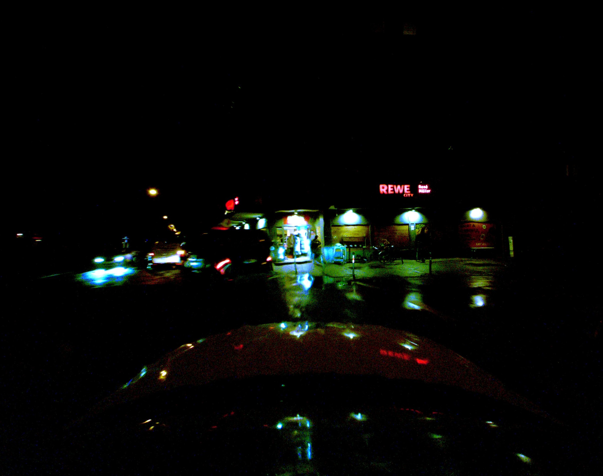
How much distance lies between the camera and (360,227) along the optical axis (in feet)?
49.2

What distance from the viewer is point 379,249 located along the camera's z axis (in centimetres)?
1345

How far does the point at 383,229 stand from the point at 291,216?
630 centimetres

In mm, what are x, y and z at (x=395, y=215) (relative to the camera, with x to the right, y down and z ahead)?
(6056, -1378, 15164)

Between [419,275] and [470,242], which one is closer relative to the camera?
[419,275]

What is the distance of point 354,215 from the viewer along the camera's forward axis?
1496 centimetres

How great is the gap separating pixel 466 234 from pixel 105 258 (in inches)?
1074

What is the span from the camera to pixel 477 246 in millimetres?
15579

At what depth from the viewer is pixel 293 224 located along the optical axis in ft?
51.6

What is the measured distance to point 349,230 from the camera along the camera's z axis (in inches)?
587

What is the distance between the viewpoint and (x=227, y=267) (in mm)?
6647

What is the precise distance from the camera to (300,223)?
15.8m

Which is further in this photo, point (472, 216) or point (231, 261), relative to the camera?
point (472, 216)

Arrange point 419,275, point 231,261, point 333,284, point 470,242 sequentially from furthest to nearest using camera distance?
point 470,242, point 333,284, point 419,275, point 231,261

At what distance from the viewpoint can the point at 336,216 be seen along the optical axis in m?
14.9

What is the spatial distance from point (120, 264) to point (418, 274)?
22081 mm

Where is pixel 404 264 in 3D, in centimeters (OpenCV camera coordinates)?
(534, 150, 1215)

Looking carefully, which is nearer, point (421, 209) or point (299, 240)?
point (421, 209)

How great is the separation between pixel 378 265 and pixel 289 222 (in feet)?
21.3

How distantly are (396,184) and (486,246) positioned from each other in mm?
7535

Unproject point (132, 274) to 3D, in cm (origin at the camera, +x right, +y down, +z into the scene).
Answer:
(-906, 195, 1177)

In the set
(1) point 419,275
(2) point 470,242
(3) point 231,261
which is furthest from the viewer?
(2) point 470,242

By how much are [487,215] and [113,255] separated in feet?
94.5
